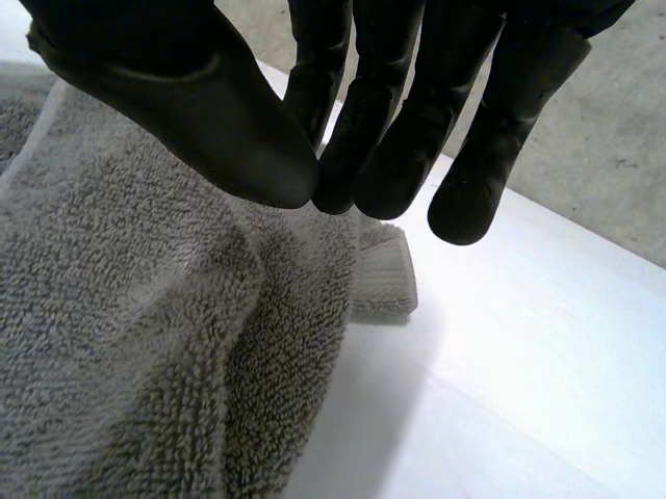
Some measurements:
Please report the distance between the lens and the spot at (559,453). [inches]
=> 8 in
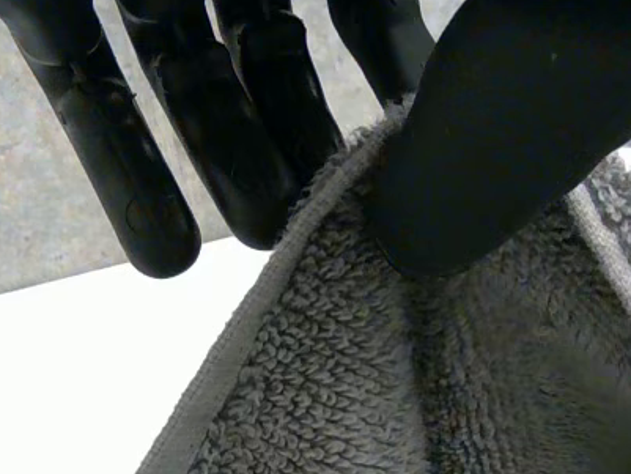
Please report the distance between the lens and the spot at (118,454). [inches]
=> 14 in
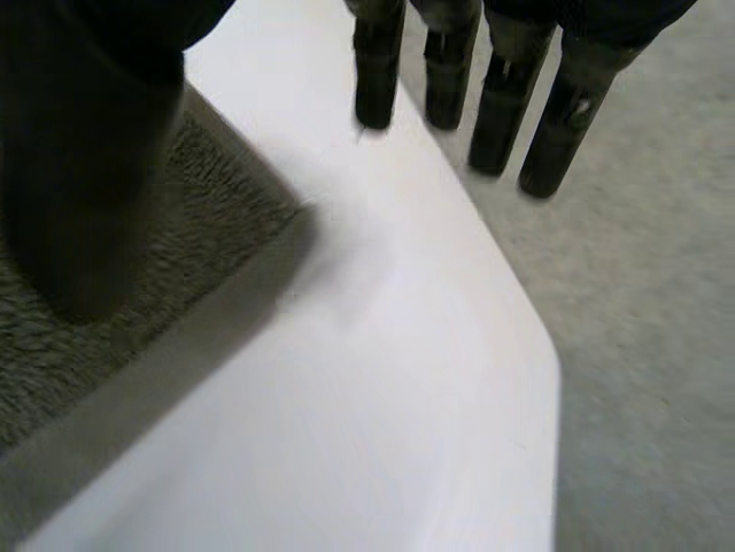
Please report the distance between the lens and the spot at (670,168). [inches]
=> 18 in
